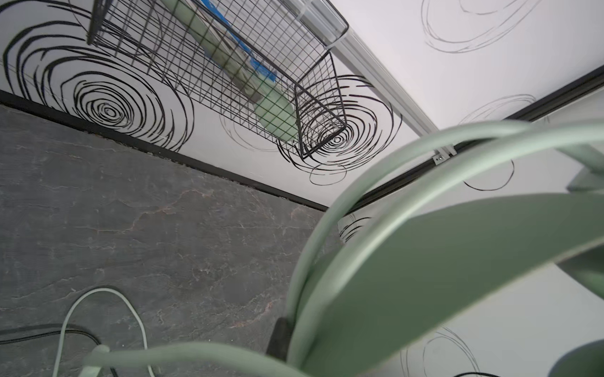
Depth comparison of pixel x=371, y=161 and pixel x=505, y=60: the farther is pixel x=371, y=161.
Pixel x=436, y=43 sits 441 millimetres from the camera.
Of pixel x=105, y=84 and pixel x=62, y=208, the one farther from the camera is pixel x=105, y=84.
Between pixel x=443, y=0 and pixel x=325, y=152, the more distant from the lens is pixel x=325, y=152.
